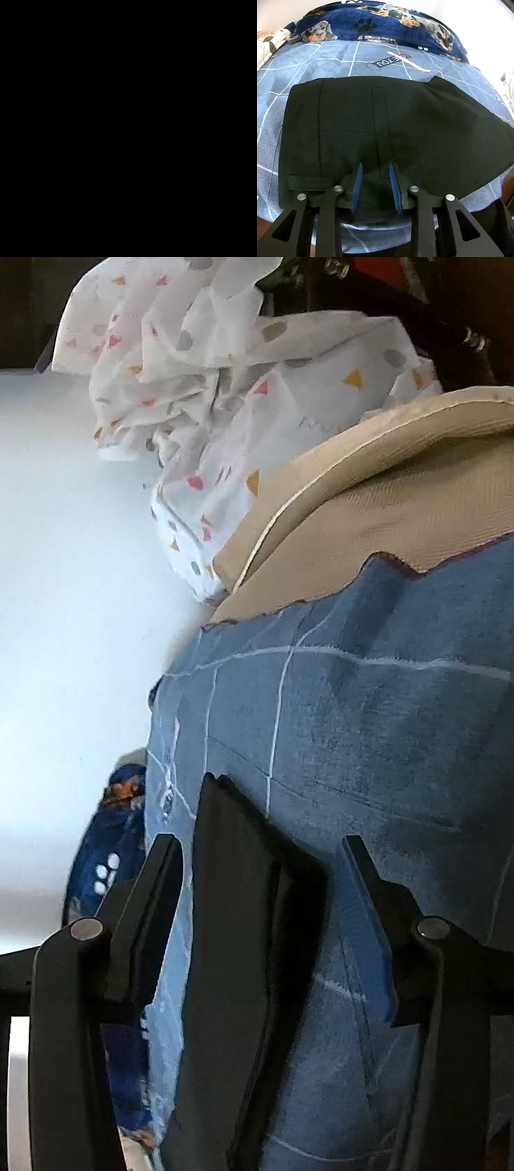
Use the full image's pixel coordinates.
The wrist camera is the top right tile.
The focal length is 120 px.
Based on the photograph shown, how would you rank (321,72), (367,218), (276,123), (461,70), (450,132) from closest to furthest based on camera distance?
(367,218) < (276,123) < (450,132) < (321,72) < (461,70)

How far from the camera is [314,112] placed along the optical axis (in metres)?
0.122

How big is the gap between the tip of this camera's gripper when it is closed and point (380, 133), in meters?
0.036

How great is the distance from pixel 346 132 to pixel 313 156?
4.3 cm

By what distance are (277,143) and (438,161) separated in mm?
202

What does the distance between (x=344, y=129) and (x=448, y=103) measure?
0.172 metres

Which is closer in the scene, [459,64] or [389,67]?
[389,67]

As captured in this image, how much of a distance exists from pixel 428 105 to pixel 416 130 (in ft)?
0.167

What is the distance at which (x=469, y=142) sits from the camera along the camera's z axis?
165 mm

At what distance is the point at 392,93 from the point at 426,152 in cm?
8.9

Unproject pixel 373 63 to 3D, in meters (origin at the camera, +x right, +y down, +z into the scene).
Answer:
(-0.025, -0.150, 0.252)

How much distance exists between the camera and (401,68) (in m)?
0.265

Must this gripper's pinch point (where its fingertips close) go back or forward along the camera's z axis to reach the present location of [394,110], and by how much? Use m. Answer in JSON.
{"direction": "forward", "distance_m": 0.023}

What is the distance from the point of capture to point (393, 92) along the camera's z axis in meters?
0.162

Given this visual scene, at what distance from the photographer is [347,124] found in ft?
0.417

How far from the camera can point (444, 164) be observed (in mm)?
138

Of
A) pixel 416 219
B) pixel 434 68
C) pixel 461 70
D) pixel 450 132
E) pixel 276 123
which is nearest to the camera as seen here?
pixel 416 219

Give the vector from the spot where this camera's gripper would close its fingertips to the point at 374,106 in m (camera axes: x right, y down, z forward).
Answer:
(-0.002, -0.067, 0.017)

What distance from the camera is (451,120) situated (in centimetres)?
17.3

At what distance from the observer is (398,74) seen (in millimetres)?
248

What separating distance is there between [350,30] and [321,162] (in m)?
0.402

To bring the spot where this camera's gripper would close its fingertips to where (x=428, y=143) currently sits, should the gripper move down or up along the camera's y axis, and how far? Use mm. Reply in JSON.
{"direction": "up", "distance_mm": 22}

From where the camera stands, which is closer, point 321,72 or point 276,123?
point 276,123

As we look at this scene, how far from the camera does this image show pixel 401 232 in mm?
96

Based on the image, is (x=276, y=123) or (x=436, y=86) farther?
(x=436, y=86)

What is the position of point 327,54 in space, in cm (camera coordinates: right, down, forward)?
(-14.1, -19.1, 24.2)

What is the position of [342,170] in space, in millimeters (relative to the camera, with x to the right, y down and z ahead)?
(-41, 41, 106)
